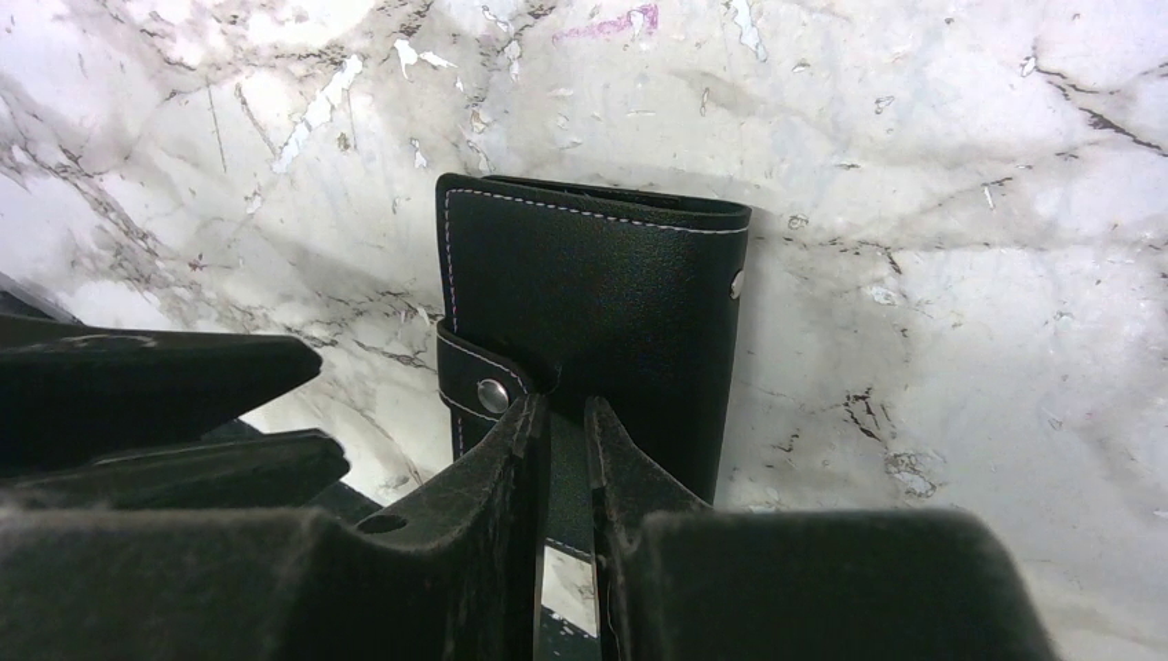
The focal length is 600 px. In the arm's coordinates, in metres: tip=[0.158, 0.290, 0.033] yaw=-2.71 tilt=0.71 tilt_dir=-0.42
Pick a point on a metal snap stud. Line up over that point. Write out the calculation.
Metal snap stud: pixel (492, 393)
Going straight down, the gripper lands at: (574, 403)
Error right in the image ≈ -0.022 m
Error up in the image ≈ 0.001 m
Image right, in the arm's axes = (cos(yaw), sin(yaw)) = (cos(-2.71), sin(-2.71)) = (-0.908, -0.418)
Image up, in the arm's axes = (-sin(yaw), cos(yaw)) = (0.418, -0.908)
Move = error right × image right + error up × image up = -0.022 × (-0.908, -0.418) + 0.001 × (0.418, -0.908) = (0.020, 0.008) m
Target = tip + move = (0.158, 0.290) + (0.020, 0.008) = (0.178, 0.298) m
Length of the move = √(0.020² + 0.008²) = 0.022 m
Already lined up (within 0.02 m)? 0.022 ≥ 0.02, so no
